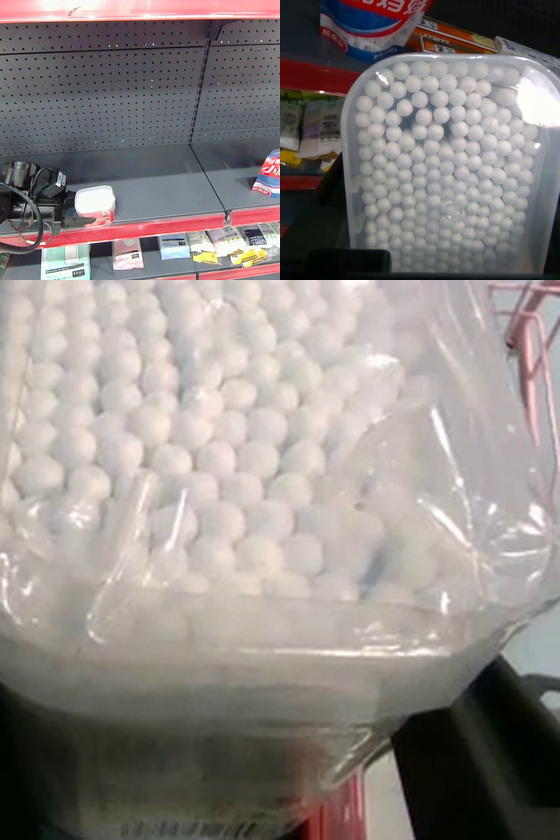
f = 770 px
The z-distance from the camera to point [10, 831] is 12.7 cm.
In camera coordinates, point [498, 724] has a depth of 10.6 cm.
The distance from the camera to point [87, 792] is 10.9 cm.
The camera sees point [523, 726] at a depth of 10.5 cm.
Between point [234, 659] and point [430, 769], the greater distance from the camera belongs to point [430, 769].
